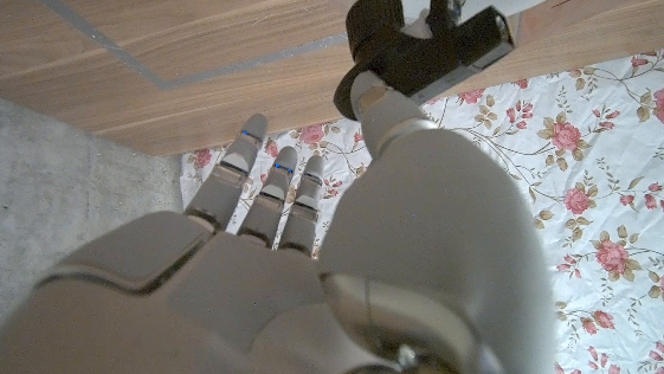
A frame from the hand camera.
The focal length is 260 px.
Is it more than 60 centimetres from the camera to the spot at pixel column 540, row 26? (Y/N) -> N
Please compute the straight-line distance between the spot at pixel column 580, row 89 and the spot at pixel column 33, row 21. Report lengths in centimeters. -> 91.1 centimetres
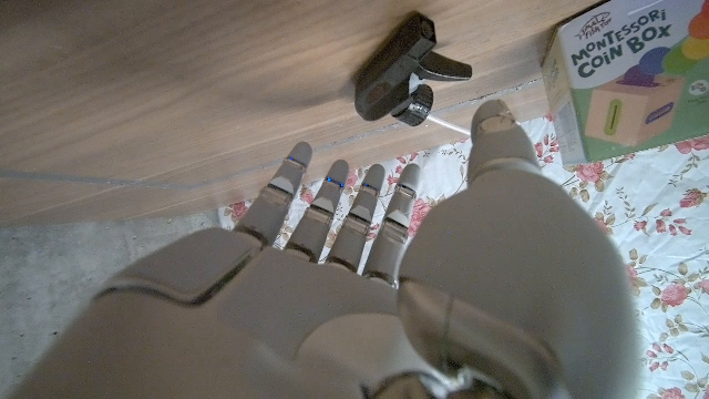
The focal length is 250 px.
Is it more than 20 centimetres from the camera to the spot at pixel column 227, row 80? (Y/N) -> N
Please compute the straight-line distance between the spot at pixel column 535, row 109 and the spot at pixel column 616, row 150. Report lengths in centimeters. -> 33.6 centimetres
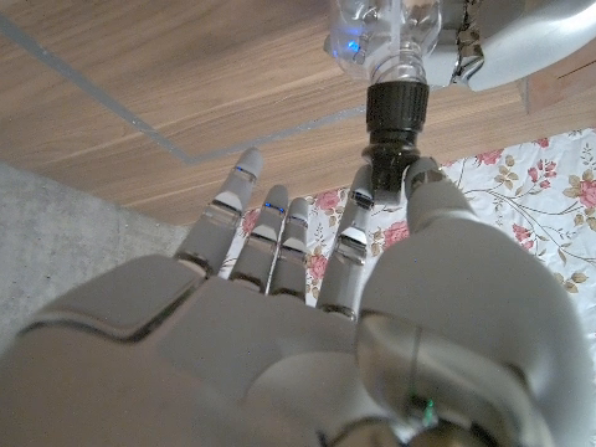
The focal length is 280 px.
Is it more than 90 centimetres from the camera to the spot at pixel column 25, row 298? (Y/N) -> N
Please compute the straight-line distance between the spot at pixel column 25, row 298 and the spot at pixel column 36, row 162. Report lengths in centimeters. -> 18.9 centimetres
